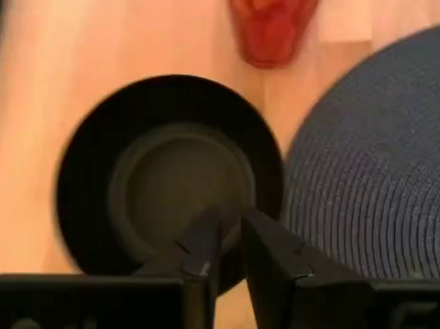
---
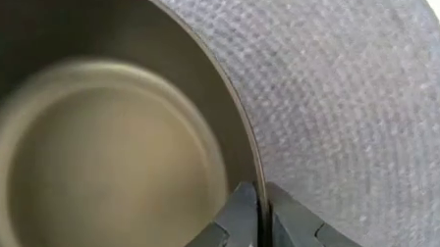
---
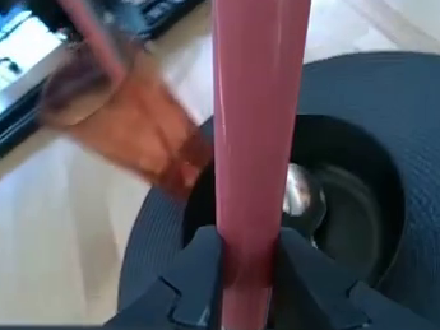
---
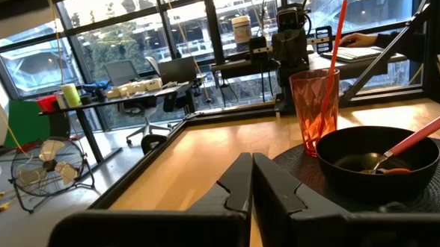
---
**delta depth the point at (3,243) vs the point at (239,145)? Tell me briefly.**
Around 124.0 centimeters, I think.

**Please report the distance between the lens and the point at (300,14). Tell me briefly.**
About 53.5 centimeters.

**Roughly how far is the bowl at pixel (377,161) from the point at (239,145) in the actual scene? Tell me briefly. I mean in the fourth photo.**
~30.8 centimeters

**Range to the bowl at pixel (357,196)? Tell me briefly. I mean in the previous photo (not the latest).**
31.0 centimeters or so.

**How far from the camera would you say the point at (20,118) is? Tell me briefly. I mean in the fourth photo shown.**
Looks like 353.1 centimeters.

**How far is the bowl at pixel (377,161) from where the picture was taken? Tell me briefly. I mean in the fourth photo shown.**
I'd estimate 37.1 centimeters.

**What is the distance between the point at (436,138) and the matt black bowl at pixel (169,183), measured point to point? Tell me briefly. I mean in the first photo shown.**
That's roughly 20.8 centimeters.

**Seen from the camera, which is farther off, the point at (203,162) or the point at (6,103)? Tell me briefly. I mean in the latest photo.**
The point at (6,103) is more distant.

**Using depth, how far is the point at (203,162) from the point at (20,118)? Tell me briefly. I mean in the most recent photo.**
Best guess: 408.6 centimeters.

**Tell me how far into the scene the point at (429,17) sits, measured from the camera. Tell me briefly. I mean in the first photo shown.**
Looks like 25.7 centimeters.

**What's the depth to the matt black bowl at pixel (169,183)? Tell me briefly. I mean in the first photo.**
It's 24.4 centimeters away.

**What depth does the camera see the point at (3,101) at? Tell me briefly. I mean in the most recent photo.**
Depth: 382.5 centimeters.

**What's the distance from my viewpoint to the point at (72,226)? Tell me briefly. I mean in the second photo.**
14.4 centimeters from the camera.

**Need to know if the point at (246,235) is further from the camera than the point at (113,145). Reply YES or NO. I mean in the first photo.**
NO

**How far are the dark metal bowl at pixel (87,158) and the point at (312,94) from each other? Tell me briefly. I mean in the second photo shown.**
Close to 10.8 centimeters.

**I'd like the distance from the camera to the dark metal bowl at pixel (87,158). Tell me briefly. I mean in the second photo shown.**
Approximately 14.5 centimeters.

